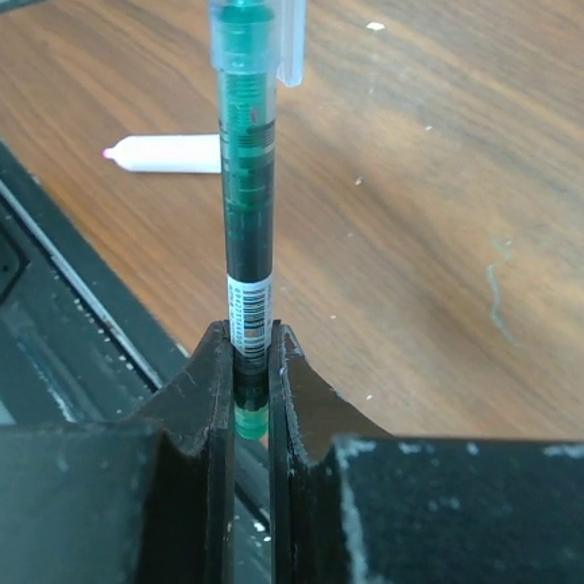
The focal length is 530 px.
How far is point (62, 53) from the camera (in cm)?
39.5
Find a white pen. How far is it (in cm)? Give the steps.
Pixel: (173, 153)
Edges: (161, 136), (161, 171)
Apparent size = 171 − 136 = 35 px
True size ≈ 2.2 cm
Distance from the camera = focal length × true size / apparent size = 530 × 2.2 / 35 = 33.3 cm
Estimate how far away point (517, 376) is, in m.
0.268
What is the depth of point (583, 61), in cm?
25.6
